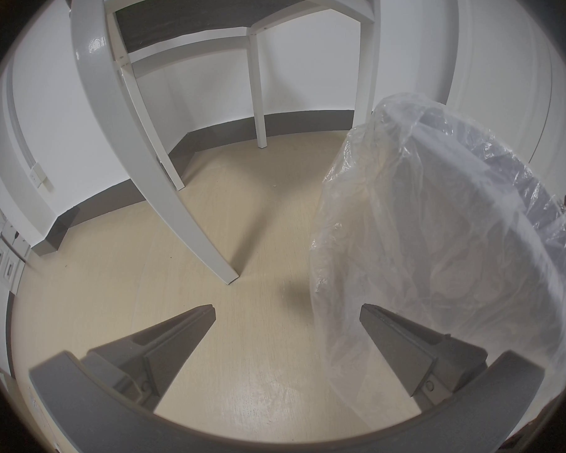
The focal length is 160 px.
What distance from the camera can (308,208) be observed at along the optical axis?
14.02 inches

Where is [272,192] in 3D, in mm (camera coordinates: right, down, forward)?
(-27, -87, 401)

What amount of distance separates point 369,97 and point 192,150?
0.668m

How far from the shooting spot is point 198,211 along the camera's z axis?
383 millimetres

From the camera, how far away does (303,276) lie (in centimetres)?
26.1

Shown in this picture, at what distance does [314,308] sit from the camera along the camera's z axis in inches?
8.91

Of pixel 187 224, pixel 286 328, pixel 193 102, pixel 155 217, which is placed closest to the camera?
pixel 187 224

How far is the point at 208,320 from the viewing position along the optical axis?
8.2 cm

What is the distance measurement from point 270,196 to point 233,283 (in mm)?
220

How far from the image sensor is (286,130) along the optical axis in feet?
2.047

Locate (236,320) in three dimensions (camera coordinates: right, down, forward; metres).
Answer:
(-0.073, 0.146, 0.223)

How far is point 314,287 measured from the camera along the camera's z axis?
0.812ft

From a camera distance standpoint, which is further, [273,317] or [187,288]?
[187,288]

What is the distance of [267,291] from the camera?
0.819ft

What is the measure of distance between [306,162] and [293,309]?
0.417 m

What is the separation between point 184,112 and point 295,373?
2.712 ft

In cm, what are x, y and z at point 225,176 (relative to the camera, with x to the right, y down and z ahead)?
(-17.8, -15.6, 47.0)

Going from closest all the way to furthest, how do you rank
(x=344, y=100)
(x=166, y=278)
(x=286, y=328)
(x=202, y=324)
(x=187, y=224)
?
(x=202, y=324)
(x=187, y=224)
(x=286, y=328)
(x=166, y=278)
(x=344, y=100)

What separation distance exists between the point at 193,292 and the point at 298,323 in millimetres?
189

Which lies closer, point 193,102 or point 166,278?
point 166,278

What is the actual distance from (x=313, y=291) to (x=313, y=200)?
0.210 m

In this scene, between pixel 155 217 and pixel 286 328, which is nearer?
pixel 286 328

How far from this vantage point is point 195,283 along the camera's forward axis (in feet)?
0.864
